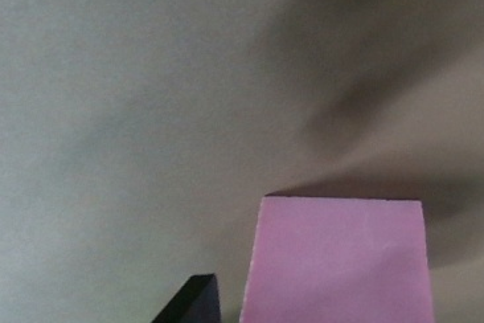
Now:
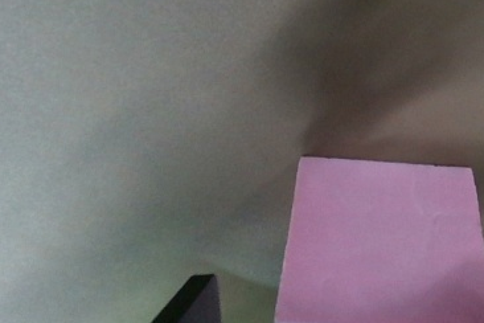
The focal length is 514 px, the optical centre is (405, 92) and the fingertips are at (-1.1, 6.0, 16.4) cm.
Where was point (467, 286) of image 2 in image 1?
[411, 314]
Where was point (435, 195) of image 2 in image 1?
[386, 228]
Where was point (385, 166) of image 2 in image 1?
[341, 202]
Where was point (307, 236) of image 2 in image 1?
[266, 270]
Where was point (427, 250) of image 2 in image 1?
[376, 281]
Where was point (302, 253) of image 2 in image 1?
[261, 289]
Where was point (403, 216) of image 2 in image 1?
[356, 250]
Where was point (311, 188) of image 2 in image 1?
[272, 227]
